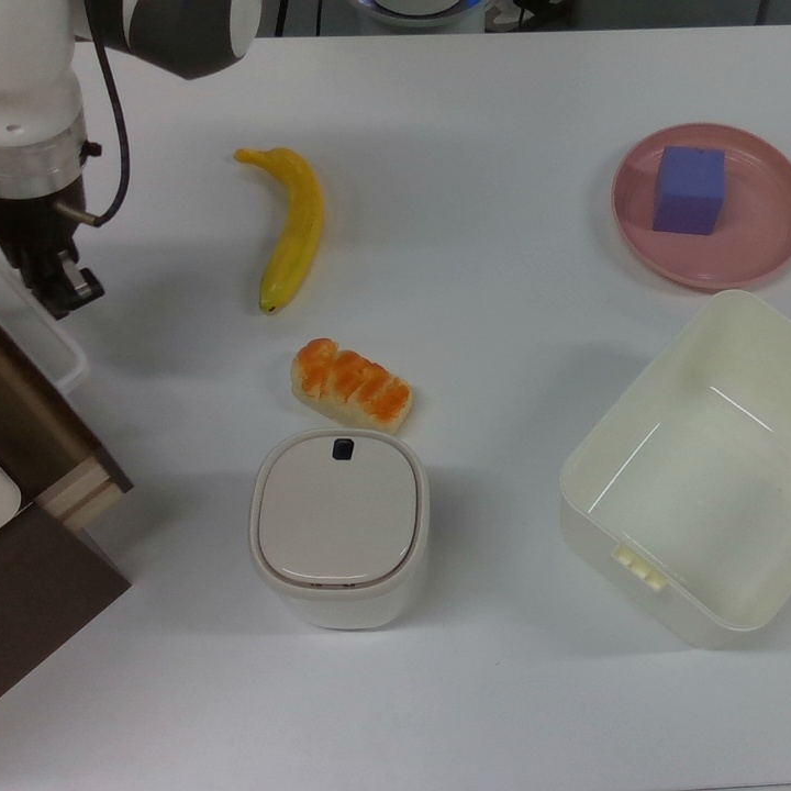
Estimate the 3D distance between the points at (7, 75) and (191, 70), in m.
0.114
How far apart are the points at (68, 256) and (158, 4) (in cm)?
20.9
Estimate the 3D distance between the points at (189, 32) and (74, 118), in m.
0.094
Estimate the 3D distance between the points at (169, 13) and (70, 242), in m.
0.195
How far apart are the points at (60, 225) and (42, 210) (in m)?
0.024
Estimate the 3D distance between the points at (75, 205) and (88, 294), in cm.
7.0
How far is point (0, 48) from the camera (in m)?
0.535
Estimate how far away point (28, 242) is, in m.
0.677
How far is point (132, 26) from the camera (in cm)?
60.1
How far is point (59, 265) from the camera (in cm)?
70.3
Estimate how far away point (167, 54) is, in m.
0.611
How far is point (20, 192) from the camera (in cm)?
62.9
